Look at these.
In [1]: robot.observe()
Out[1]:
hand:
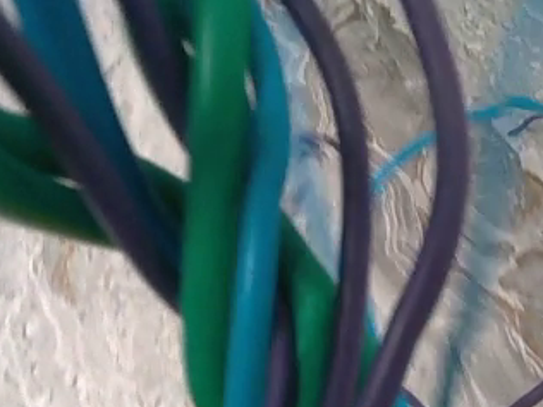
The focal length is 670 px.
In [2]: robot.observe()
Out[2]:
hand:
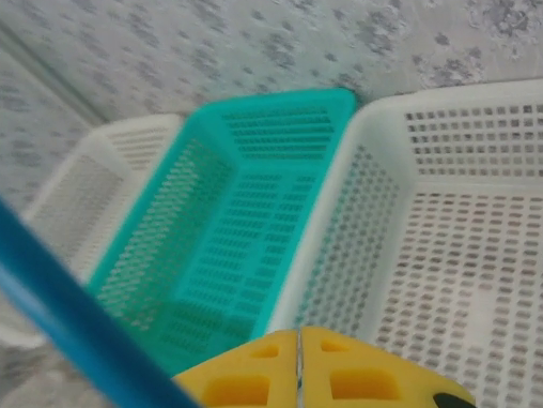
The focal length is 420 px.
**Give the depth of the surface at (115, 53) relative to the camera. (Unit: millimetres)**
583 mm.

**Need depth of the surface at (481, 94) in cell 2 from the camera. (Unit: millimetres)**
I'd say 355 mm.

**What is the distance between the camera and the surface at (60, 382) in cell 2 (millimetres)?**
It's 575 mm away.

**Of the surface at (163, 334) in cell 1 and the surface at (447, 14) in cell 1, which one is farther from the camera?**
It's the surface at (447, 14) in cell 1.

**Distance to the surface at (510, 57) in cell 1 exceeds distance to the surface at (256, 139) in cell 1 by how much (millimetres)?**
Something like 182 mm.

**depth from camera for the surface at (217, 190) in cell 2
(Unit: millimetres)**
I'd estimate 607 mm.

